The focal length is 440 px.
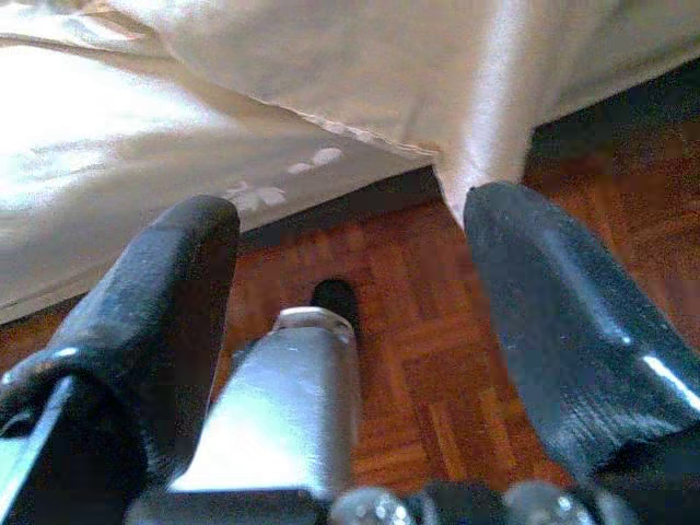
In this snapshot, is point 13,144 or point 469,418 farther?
point 469,418

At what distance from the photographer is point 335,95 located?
0.635 ft

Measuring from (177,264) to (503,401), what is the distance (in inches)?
26.50

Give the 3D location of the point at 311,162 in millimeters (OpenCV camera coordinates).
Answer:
(-23, -56, 257)

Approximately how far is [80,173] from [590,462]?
0.27 meters

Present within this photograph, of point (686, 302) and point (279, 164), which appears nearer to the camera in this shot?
point (279, 164)

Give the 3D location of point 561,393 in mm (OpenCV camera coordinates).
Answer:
(31, 20, 65)

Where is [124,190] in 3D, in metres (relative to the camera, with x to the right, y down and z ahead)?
(-0.131, -0.039, 0.253)

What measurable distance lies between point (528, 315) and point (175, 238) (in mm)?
59

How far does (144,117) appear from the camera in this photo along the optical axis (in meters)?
0.23

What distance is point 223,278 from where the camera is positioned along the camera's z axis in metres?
0.09

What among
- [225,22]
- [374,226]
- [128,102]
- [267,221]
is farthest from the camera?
[374,226]

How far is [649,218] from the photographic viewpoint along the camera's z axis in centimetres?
64.1

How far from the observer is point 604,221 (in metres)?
0.65

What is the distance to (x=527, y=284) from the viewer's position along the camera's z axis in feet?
0.24

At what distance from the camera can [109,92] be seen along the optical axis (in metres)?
0.23

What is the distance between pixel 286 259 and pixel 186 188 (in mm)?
389

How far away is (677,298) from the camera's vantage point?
66.0cm

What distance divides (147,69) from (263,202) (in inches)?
4.26

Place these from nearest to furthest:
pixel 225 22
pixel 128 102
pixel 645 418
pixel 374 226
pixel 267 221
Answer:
1. pixel 645 418
2. pixel 225 22
3. pixel 128 102
4. pixel 267 221
5. pixel 374 226

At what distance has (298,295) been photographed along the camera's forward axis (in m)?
0.65

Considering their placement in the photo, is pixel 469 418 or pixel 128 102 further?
pixel 469 418

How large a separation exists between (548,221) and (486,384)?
0.63 m
